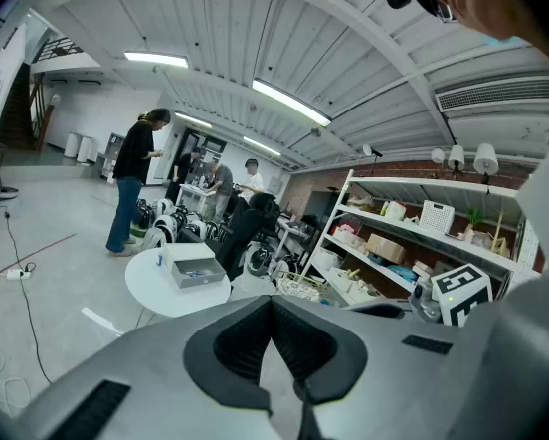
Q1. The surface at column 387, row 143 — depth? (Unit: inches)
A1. It's 83.1 in away.

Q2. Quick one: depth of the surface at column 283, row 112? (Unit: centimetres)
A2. Close to 239.5 cm.

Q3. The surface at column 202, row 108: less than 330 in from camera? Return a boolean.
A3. True

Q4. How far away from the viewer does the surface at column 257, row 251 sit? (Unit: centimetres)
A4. It's about 216.9 cm away.

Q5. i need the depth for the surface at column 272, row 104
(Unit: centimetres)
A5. Roughly 230.2 cm from the viewpoint.

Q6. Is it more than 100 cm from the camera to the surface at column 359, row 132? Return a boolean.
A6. True

